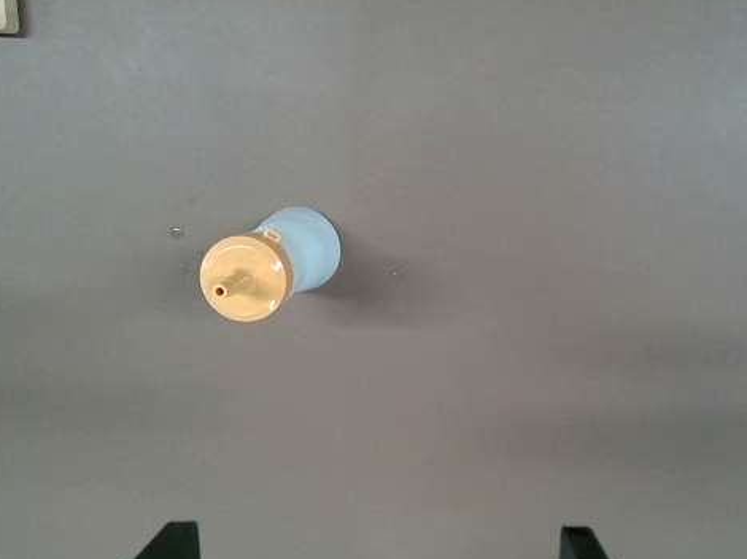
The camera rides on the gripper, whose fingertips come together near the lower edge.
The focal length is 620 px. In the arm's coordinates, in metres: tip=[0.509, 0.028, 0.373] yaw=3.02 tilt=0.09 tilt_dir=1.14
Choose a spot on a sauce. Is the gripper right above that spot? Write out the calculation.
Sauce: pixel (274, 266)
Where the gripper would land: (419, 298)
Error right in the image: about -0.081 m
Error up in the image: about 0.048 m
Image right, in the arm's axes = (cos(yaw), sin(yaw)) = (cos(3.02), sin(3.02)) = (-0.993, 0.121)
Image up, in the arm's axes = (-sin(yaw), cos(yaw)) = (-0.121, -0.993)
Move = error right * image right + error up * image up = -0.081 * (-0.993, 0.121) + 0.048 * (-0.121, -0.993) = (0.075, -0.057) m
Target = tip + move = (0.509, 0.028) + (0.075, -0.057) = (0.584, -0.029) m
Distance to move = sqrt(0.075^2 + (-0.057)^2) = 0.094 m
Lined up (within 0.02 m)? 0.094 >= 0.02, so no
